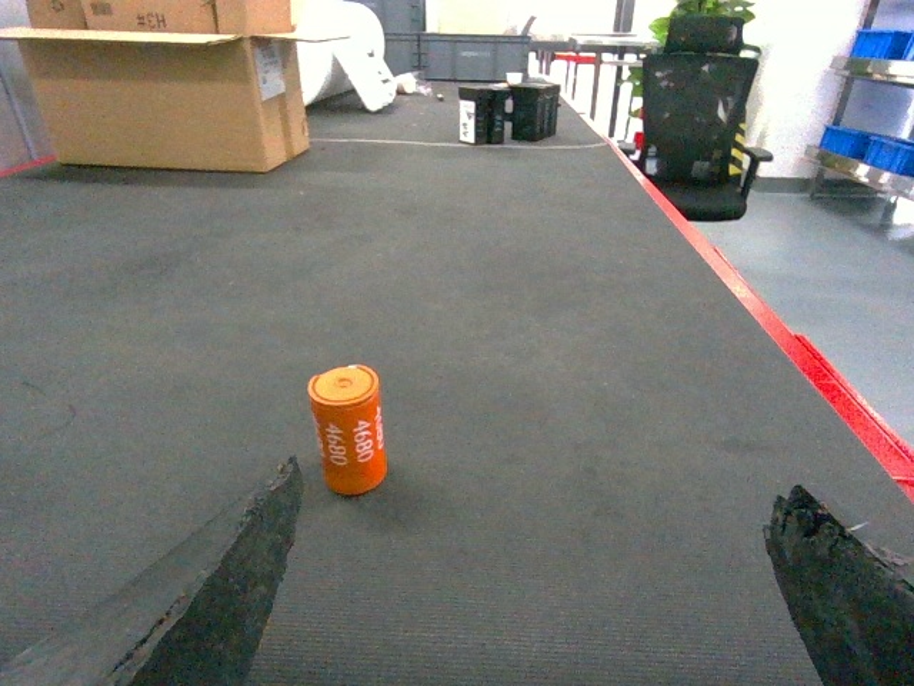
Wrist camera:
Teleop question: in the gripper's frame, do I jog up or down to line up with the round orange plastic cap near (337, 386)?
You'd move down.
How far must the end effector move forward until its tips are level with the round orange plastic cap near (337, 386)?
23.3 cm or so.
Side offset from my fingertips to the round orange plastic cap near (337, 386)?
My estimate is 9.6 cm to the left.
